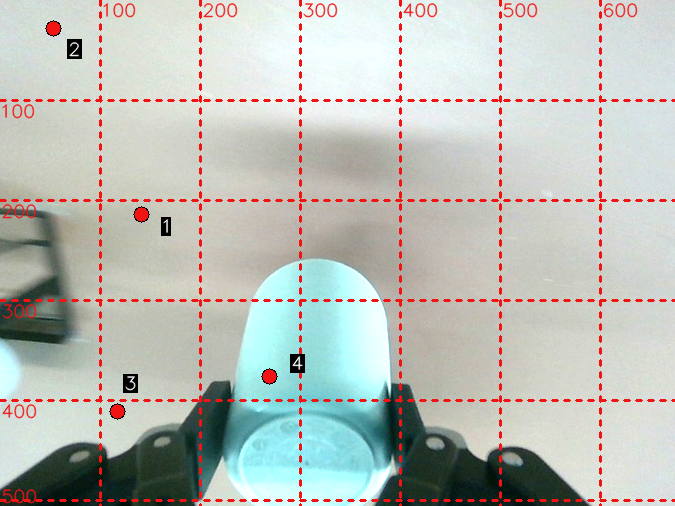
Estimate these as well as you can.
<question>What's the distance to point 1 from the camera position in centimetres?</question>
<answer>35.6 cm</answer>
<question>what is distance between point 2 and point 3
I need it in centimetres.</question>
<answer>36.8 cm</answer>
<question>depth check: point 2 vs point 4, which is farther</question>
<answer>point 2</answer>
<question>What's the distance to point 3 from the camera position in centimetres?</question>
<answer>44.0 cm</answer>
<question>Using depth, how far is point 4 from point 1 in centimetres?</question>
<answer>27.8 cm</answer>
